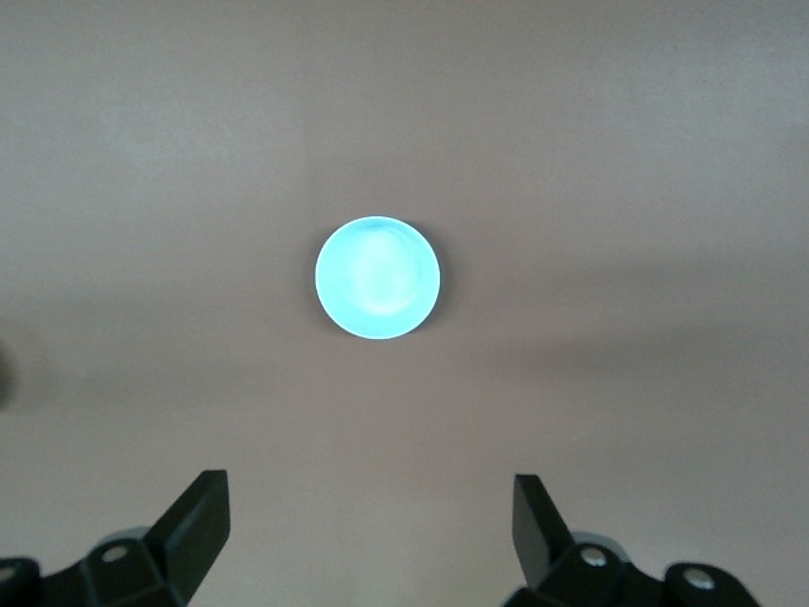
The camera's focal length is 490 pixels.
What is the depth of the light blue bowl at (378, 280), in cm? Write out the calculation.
Real size ≈ 12.5 cm
Edge pixels: (314, 278), (440, 278)
Size in pixels = 440 − 314 = 126 px
Distance = focal length × real size ÷ size in pixels = 490 × 12.5 ÷ 126 = 48.6 cm
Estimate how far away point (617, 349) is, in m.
0.525
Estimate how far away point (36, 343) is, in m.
0.539
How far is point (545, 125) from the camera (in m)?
0.470
